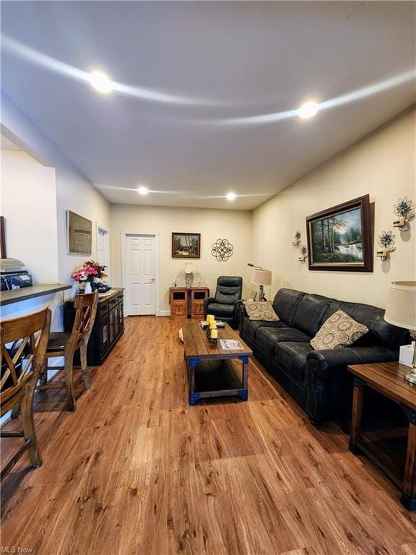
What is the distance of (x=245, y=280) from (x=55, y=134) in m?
4.70

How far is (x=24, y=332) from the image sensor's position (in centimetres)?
122

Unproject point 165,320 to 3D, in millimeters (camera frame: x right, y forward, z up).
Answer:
(-1000, 5109, -1017)

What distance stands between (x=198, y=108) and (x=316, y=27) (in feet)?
3.23

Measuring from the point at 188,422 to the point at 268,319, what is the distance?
76.4 inches

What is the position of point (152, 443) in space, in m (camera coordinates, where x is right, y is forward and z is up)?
(-0.42, 1.64, -1.26)

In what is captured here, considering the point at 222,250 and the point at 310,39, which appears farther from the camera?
the point at 222,250

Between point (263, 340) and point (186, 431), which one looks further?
point (263, 340)

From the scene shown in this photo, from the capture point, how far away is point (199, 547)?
104cm

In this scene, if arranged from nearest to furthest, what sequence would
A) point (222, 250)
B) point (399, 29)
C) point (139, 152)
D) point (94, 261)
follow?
1. point (399, 29)
2. point (139, 152)
3. point (94, 261)
4. point (222, 250)

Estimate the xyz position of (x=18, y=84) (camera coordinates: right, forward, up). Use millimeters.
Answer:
(-1489, 1695, 1512)

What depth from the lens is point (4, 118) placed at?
1854mm

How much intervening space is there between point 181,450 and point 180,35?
273cm

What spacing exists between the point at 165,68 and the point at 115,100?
1.86 feet

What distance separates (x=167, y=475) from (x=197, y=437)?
0.36 m

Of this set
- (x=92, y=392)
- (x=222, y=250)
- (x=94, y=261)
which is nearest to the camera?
(x=92, y=392)

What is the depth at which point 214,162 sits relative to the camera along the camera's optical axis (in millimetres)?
2971

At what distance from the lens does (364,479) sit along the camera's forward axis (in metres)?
1.38

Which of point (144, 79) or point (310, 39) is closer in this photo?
point (310, 39)

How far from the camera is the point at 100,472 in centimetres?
140

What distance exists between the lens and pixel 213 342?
7.80ft

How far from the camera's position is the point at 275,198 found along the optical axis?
4.41 metres

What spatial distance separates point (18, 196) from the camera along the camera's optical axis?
8.30 ft
